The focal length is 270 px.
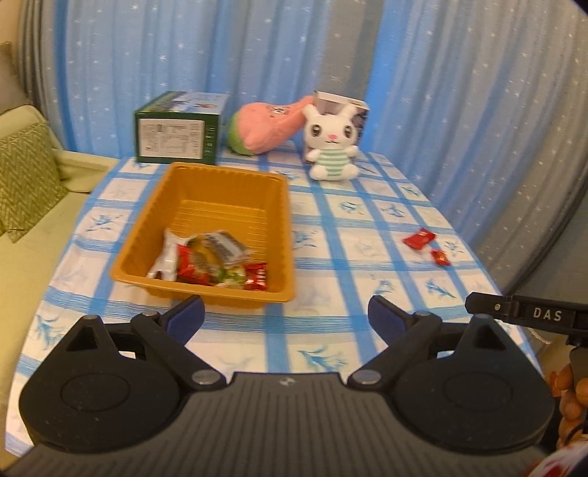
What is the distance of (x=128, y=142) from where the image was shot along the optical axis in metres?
1.00

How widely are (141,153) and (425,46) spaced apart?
2.940ft

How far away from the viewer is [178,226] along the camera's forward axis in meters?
0.43

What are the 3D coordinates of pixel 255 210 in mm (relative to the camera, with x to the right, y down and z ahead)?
(-57, -41, 503)

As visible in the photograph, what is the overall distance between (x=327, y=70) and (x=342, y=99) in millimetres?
169

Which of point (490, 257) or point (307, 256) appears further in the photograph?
point (490, 257)

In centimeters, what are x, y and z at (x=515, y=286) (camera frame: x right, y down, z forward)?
(120.8, 28.7, 105.8)

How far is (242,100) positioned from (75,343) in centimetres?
93.6

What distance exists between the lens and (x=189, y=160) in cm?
59.4

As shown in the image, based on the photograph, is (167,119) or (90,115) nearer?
(167,119)

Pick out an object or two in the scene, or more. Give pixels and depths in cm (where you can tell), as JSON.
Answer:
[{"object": "green box", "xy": [176, 128], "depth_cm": 54.5}, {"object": "white rabbit plush", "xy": [333, 147], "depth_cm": 60.4}, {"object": "pink plush", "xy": [265, 125], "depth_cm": 63.2}, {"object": "orange tray", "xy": [283, 224], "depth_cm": 38.9}, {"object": "green cushion", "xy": [22, 176]}]

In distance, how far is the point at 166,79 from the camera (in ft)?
2.65

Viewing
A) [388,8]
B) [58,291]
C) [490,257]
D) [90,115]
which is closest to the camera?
[58,291]

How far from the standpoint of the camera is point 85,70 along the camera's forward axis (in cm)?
79.2

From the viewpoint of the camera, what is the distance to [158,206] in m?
0.38

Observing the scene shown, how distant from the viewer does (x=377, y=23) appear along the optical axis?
63.0 cm

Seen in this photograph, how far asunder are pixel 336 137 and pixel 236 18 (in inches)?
22.59

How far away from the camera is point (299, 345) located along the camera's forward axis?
0.31 metres
